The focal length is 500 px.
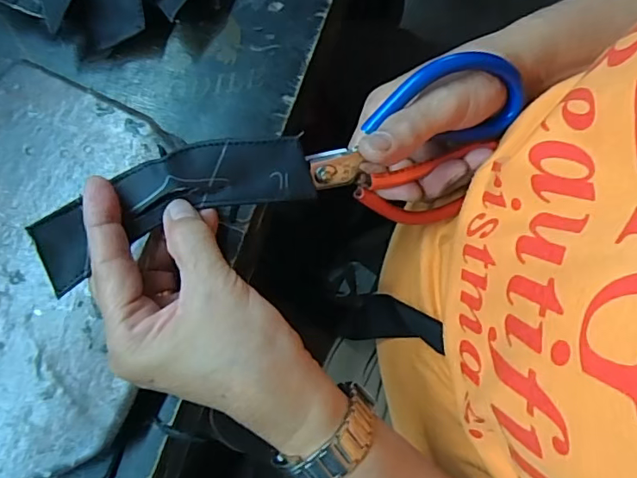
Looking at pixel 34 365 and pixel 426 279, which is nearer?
pixel 34 365

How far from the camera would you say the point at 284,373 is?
212mm

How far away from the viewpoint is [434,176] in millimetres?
292

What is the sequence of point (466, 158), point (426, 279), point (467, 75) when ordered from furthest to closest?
point (426, 279) > point (466, 158) > point (467, 75)

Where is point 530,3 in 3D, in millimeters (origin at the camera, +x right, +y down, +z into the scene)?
(474, -525, 1109)

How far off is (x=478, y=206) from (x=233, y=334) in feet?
0.49

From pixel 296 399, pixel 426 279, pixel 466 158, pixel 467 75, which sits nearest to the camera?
pixel 296 399

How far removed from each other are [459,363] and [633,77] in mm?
152

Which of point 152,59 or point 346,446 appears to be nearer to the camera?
point 346,446

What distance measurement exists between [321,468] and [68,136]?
238mm

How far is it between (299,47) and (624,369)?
0.27 m

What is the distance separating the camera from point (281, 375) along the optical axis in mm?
211

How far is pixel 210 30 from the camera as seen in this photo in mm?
336

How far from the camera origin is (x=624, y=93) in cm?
20.1

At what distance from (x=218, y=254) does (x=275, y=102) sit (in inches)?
5.57

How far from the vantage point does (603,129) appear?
207 millimetres

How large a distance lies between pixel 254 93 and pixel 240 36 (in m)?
0.04

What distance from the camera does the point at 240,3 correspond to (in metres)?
0.34

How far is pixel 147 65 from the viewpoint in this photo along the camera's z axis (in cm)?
33.1

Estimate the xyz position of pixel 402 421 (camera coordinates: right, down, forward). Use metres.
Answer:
(0.057, 0.123, 0.335)

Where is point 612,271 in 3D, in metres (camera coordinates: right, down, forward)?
(0.106, 0.012, 0.179)

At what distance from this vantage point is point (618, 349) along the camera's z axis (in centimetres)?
16.2
